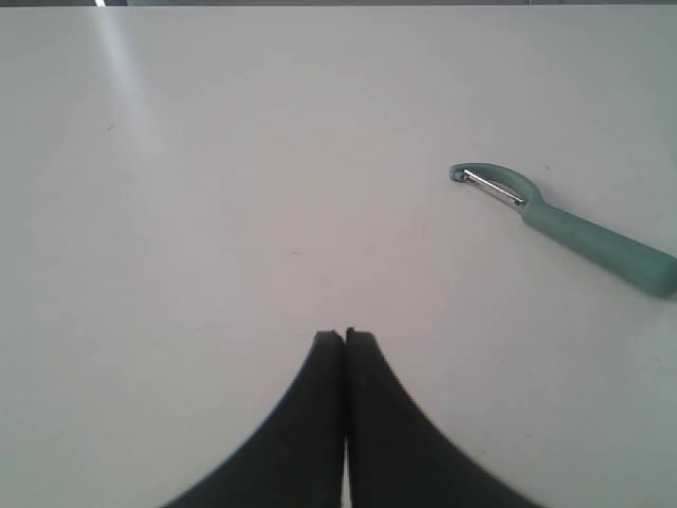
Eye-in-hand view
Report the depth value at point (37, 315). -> About 0.297 m
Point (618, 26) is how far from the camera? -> About 0.599 m
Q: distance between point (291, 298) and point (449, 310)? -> About 0.090 m
